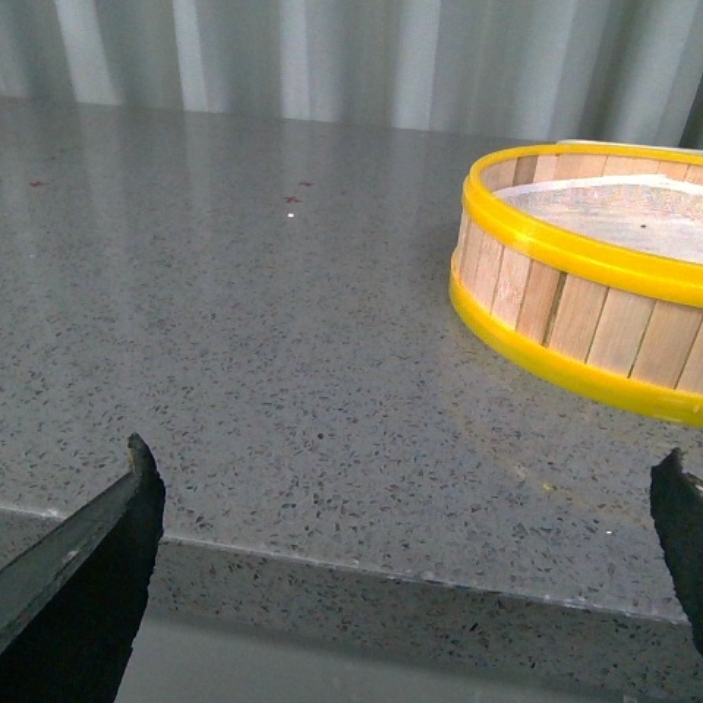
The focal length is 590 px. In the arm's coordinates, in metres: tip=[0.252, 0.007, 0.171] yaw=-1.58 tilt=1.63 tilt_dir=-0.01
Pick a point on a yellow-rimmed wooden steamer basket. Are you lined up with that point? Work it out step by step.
Yellow-rimmed wooden steamer basket: pixel (645, 279)
Spot straight below the gripper: below the image
Offset right in the image ≈ 0.102 m
Offset up in the image ≈ 0.127 m
Image right, in the arm's axes = (cos(yaw), sin(yaw)) = (cos(-1.58), sin(-1.58)) = (-0.009, -1.000)
Image up, in the arm's axes = (-sin(yaw), cos(yaw)) = (1.000, -0.009)
Move = offset right × image right + offset up × image up = 0.102 × (-0.009, -1.000) + 0.127 × (1.000, -0.009) = (0.126, -0.103) m
Target = tip + move = (0.252, 0.007) + (0.126, -0.103) = (0.378, -0.096) m
Length of the move = √(0.126² + (-0.103)²) = 0.163 m
Lined up (within 0.02 m)? 0.163 ≥ 0.02, so no
